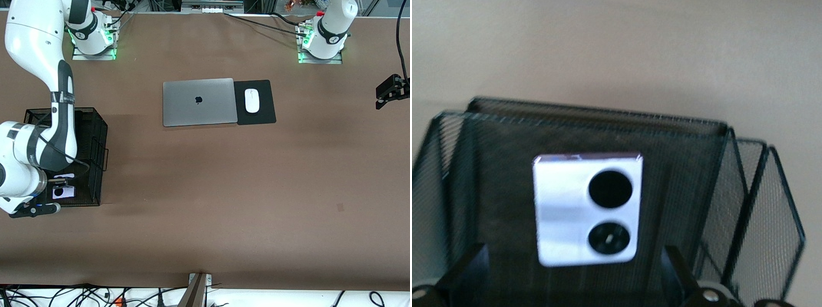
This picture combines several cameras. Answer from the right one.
The side offset from the fingertips to the phone located at (588,208) works out to 0.5 centimetres right.
On the wrist cam picture, the phone located at (588,208) is away from where the fingers aim, vertically, by 1.0 centimetres up.
Depth-wise, along the approach, the phone located at (588,208) lies in front of the fingers by 4.5 centimetres.
